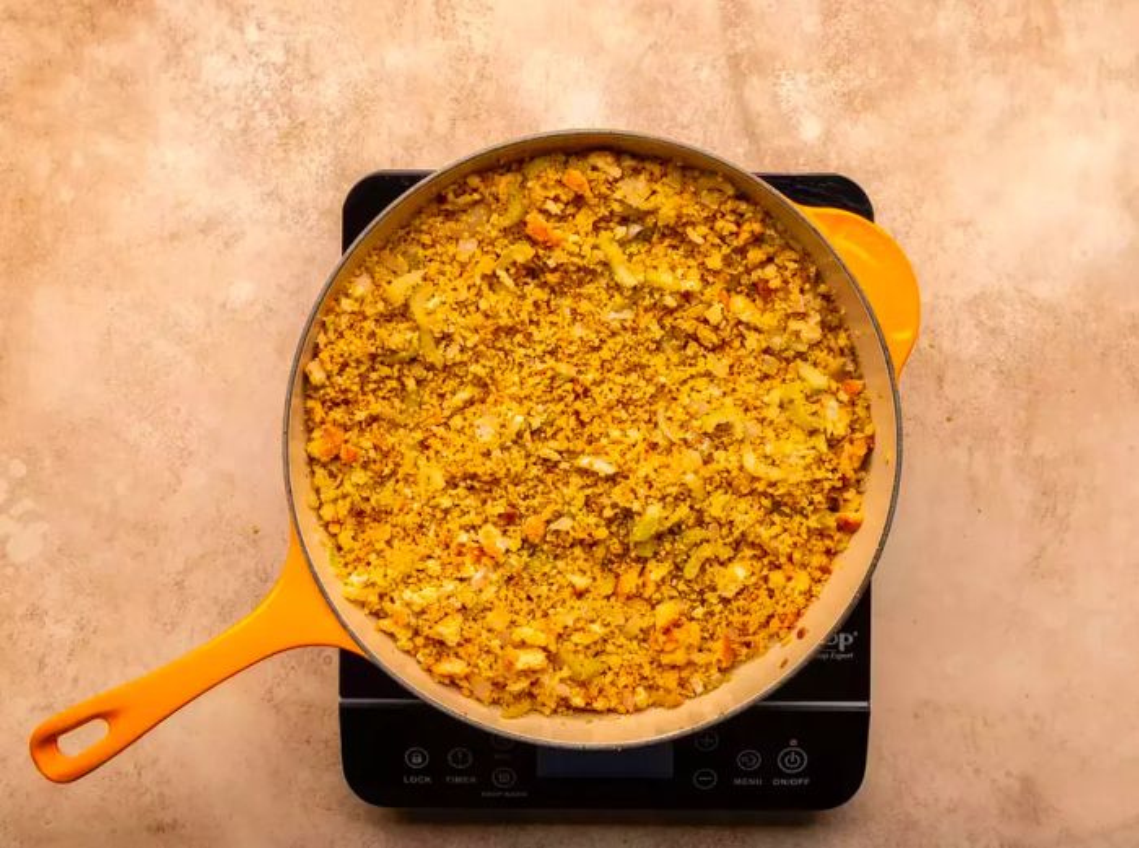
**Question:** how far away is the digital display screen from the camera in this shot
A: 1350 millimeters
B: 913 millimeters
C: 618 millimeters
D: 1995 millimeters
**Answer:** B

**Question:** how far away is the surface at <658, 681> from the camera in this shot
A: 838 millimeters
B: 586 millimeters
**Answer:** A

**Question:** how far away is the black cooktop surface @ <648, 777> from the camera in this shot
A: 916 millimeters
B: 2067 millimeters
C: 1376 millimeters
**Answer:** A

